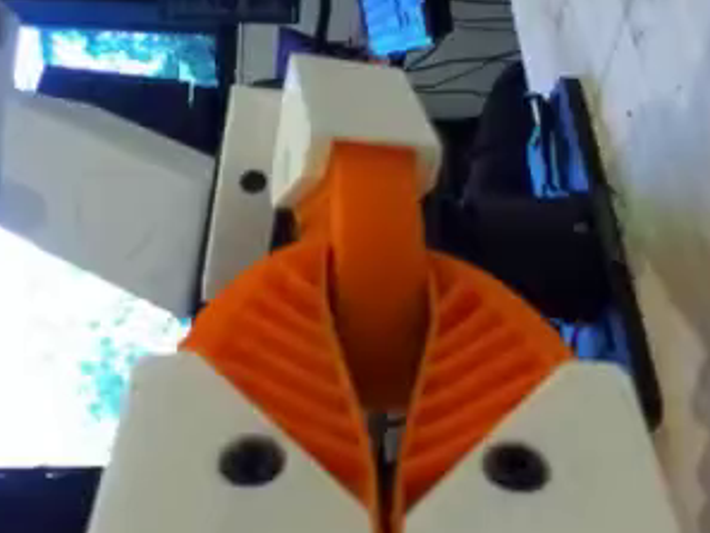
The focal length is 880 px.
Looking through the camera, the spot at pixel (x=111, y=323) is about 2.69 m away.
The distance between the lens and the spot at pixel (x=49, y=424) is 2.52 m.
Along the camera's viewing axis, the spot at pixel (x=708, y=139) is 0.34 m out.
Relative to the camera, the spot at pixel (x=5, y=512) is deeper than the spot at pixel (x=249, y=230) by 1.64 m.
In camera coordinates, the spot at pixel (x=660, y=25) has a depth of 0.38 m.
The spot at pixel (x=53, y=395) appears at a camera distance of 2.56 m.
